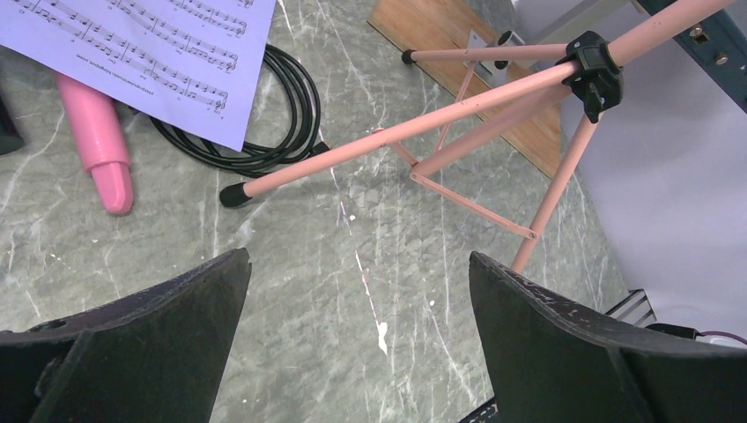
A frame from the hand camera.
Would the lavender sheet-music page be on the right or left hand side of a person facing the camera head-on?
Right.
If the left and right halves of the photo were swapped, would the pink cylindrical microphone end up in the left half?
No.
